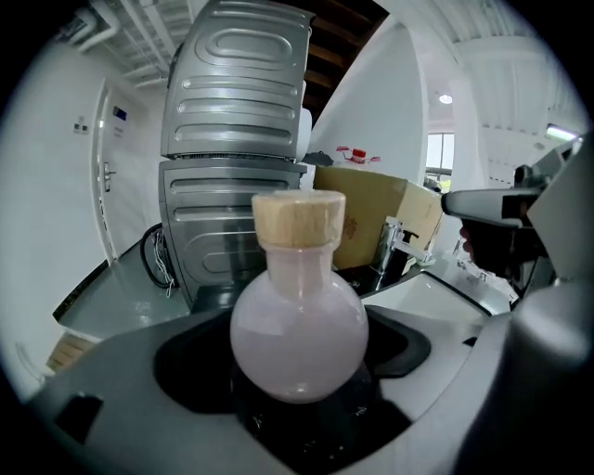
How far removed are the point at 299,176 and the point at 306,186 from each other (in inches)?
24.55

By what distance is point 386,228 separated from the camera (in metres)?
0.360

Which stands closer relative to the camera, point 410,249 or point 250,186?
point 410,249

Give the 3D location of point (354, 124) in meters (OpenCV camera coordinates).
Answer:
(0.568, -1.141, 1.114)

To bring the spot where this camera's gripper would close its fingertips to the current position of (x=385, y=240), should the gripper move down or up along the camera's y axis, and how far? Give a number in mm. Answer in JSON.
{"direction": "up", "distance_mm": 47}

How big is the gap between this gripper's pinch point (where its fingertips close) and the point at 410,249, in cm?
35.9

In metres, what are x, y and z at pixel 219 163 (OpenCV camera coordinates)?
(-0.252, -0.244, 0.389)

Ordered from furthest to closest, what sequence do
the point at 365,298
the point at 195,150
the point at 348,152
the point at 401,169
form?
the point at 401,169 → the point at 348,152 → the point at 195,150 → the point at 365,298

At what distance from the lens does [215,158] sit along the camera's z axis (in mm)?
377

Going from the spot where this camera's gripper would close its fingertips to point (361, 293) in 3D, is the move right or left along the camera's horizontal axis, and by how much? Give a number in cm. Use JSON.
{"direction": "right", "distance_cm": 14.8}

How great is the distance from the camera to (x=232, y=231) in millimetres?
491

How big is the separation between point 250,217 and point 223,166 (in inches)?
7.85

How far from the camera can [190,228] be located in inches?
16.86

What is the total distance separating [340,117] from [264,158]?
59.49 inches

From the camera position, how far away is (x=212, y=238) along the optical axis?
0.471 m

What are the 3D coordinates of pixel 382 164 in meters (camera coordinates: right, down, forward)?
(0.671, -0.581, 0.922)

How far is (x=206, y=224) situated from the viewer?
446 millimetres

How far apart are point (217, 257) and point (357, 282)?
498 millimetres

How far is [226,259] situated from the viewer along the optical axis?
519 mm

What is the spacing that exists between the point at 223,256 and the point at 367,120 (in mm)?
1530

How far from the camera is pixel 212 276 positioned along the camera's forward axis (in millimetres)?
519

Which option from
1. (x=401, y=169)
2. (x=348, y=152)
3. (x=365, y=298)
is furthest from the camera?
(x=401, y=169)

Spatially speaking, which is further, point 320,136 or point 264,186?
point 320,136

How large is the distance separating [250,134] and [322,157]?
2.940 feet

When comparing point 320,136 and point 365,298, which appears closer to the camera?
point 365,298

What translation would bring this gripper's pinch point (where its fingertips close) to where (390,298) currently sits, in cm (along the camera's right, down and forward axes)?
(23.6, 10.4, 20.2)

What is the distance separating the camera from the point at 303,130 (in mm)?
460
